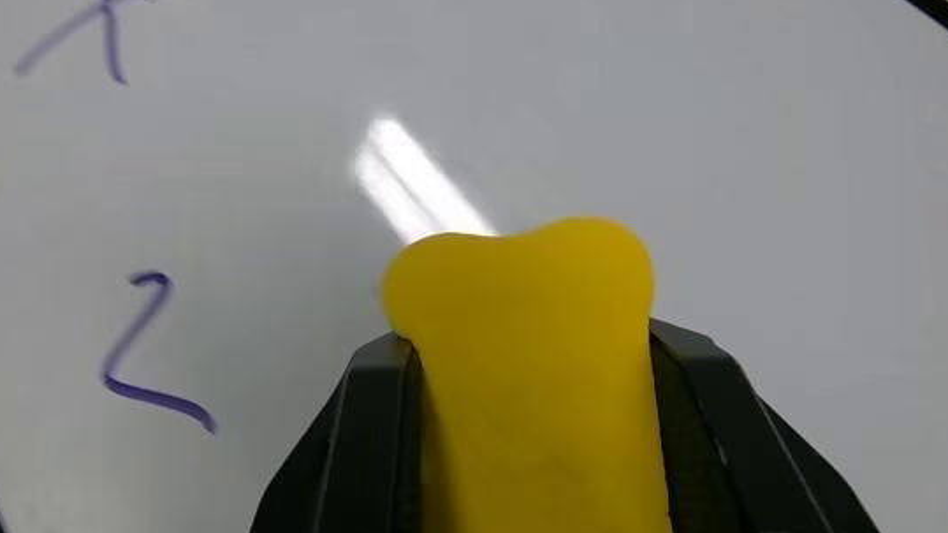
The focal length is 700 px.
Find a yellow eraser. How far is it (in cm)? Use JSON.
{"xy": [521, 289], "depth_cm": 9.2}
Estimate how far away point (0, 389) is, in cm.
14.4
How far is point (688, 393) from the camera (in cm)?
7.8
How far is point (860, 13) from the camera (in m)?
0.149
